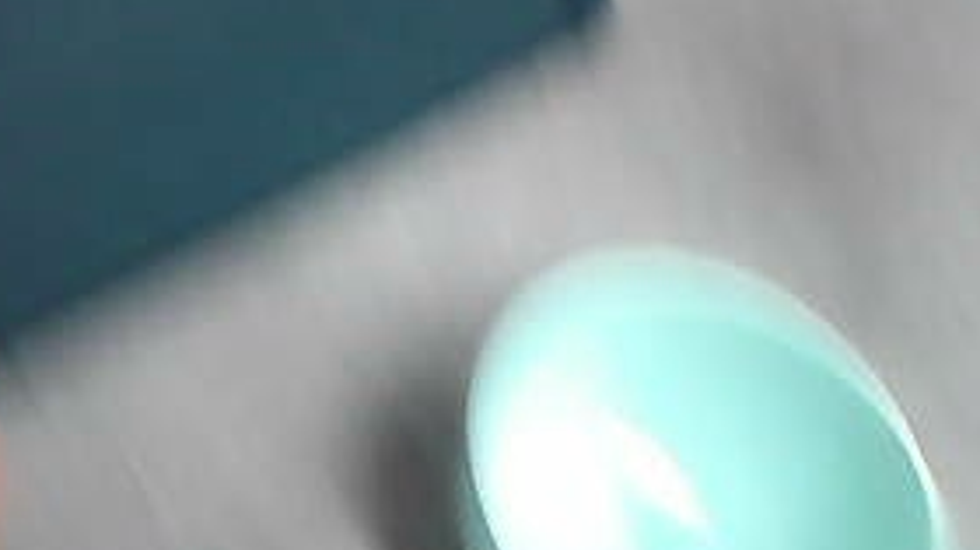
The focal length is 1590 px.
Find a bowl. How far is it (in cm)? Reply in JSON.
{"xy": [708, 541], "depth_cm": 43.1}
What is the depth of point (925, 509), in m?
0.40
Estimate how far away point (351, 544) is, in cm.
39.7
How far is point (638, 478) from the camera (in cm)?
43.7
